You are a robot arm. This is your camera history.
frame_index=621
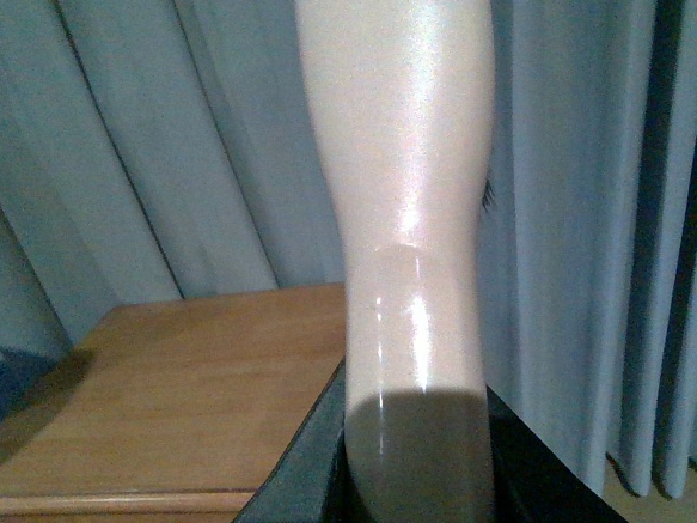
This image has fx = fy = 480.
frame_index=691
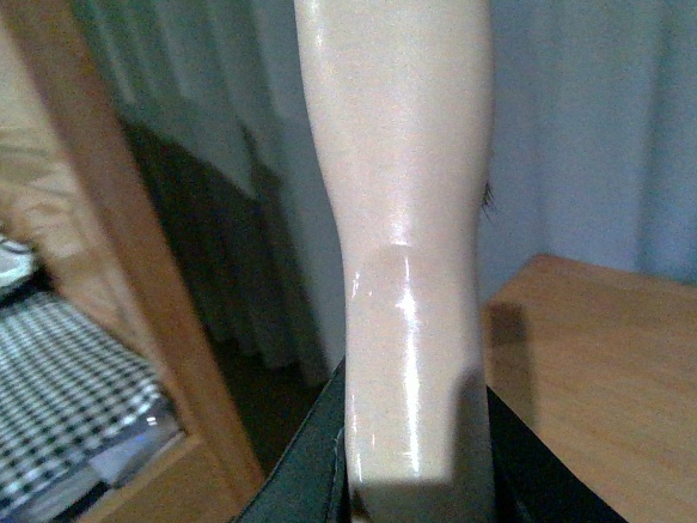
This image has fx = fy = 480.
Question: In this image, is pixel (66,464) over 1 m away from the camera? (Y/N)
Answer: N

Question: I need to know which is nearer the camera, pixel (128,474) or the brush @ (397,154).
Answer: brush @ (397,154)

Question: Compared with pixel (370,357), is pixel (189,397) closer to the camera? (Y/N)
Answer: N

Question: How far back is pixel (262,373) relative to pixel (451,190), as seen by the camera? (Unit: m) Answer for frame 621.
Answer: 0.551

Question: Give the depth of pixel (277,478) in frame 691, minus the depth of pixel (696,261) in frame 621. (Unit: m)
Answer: -0.624

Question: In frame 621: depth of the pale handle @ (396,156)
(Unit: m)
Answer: 0.079

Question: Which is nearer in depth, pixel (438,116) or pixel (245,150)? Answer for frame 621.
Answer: pixel (438,116)

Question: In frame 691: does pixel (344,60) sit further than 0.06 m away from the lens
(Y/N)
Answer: Y

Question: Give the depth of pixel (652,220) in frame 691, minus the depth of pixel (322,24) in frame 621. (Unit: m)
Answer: 0.494

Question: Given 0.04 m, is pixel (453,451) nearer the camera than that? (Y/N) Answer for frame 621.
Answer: N

